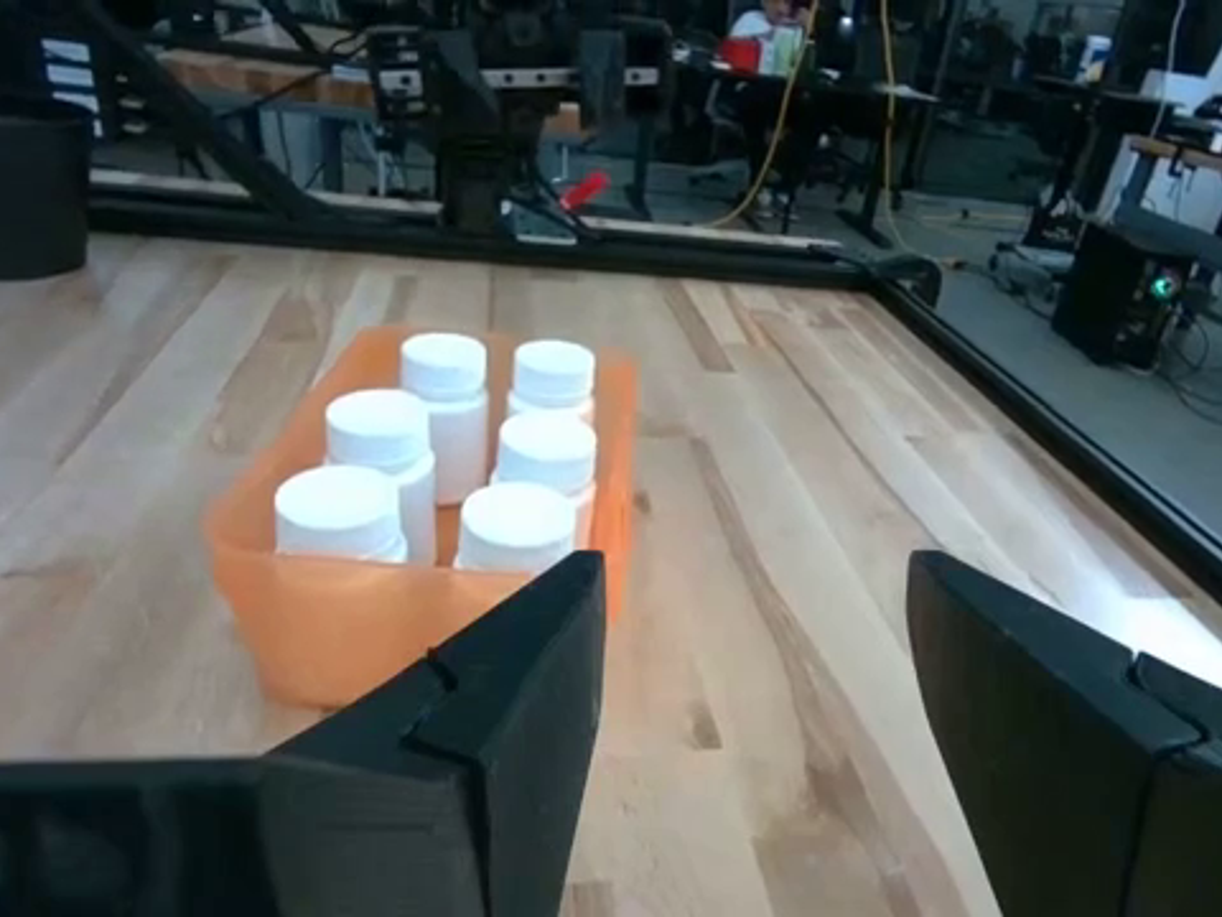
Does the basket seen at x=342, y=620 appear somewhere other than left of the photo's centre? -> no
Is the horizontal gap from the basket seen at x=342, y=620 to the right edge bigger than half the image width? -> yes
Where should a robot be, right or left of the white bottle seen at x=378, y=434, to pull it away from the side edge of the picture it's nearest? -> right
